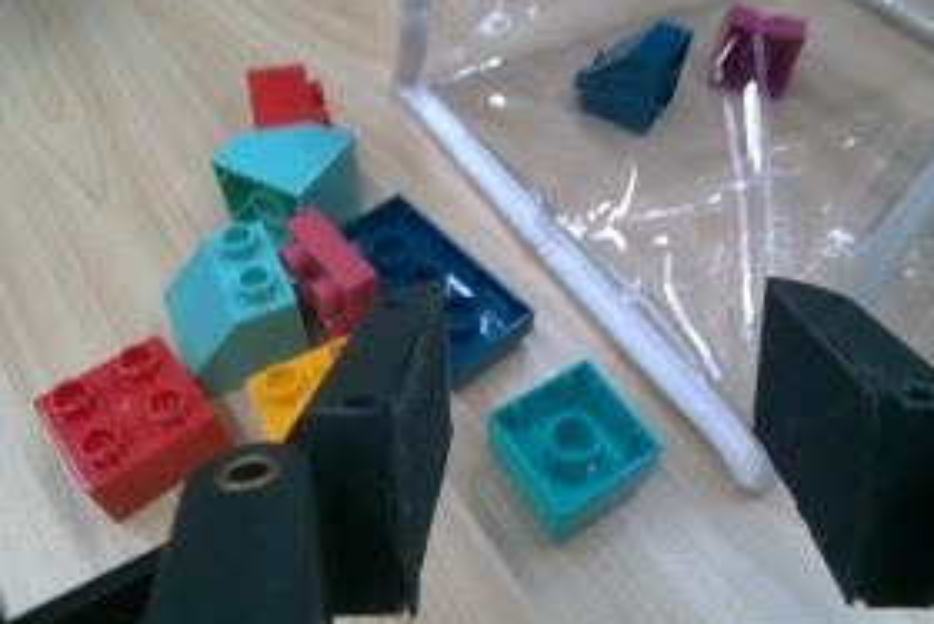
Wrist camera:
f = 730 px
- the red block at (128, 415) depth from viewpoint: 17 cm
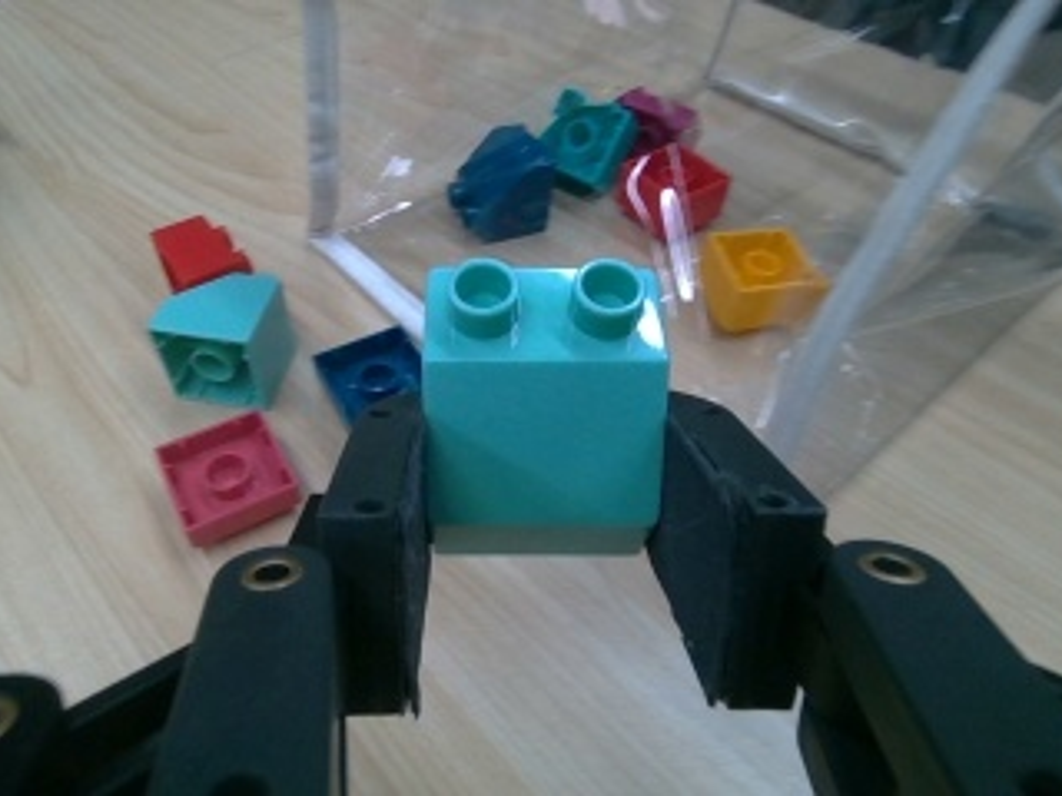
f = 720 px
- the teal two-stud brick at (545, 366) depth from viewpoint: 9 cm
